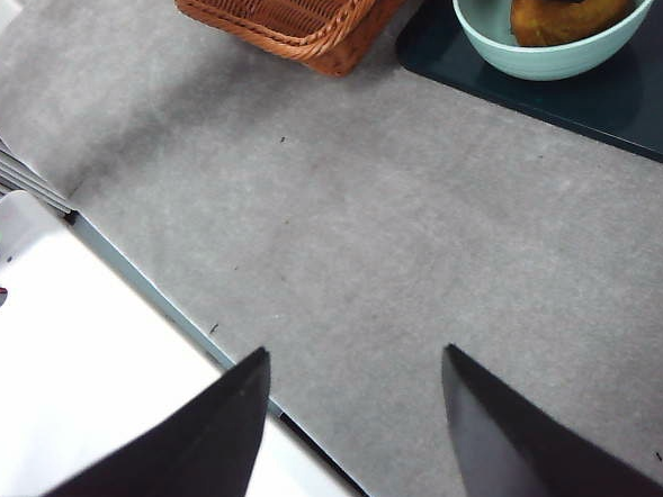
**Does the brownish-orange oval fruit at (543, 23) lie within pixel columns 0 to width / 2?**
no

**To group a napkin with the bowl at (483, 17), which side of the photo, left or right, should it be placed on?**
right

